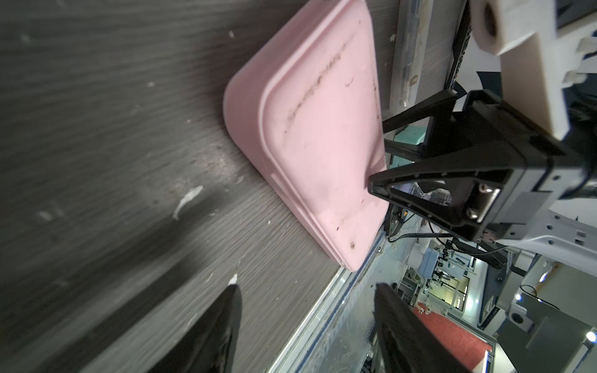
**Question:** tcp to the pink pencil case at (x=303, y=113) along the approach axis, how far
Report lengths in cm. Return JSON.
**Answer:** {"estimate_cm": 2.2}

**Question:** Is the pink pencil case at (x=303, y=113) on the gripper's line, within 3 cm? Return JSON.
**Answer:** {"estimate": false}

